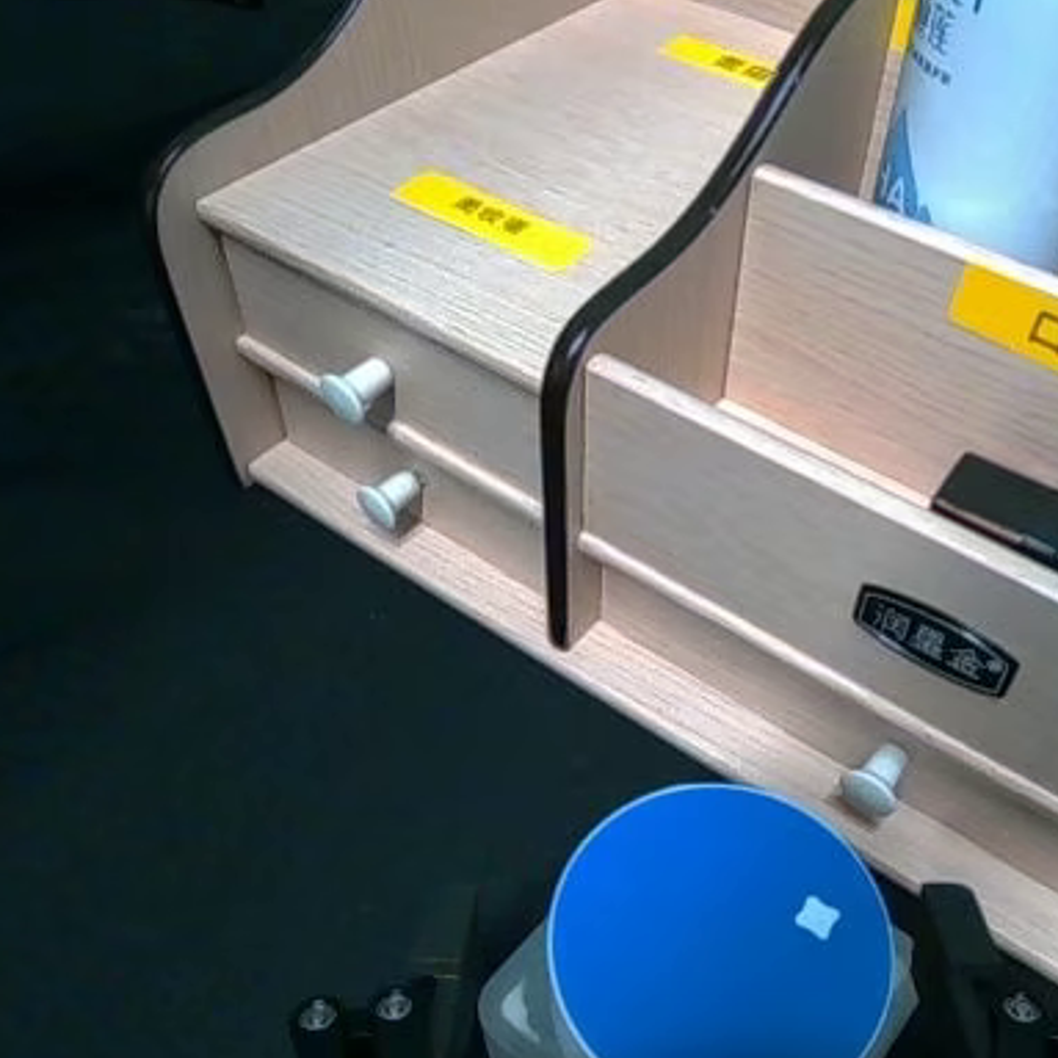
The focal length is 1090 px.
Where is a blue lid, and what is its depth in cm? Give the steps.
Pixel: (719, 921)
Endpoints: (548, 951), (890, 951)
Apparent span = 890 − 548 = 342 px
Actual span ≈ 5.2 cm
Distance from the camera = focal length × actual span / apparent span = 1090 × 5.2 / 342 = 16.6 cm
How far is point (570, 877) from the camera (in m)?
0.173
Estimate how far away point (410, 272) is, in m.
0.231
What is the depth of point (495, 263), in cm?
23.5
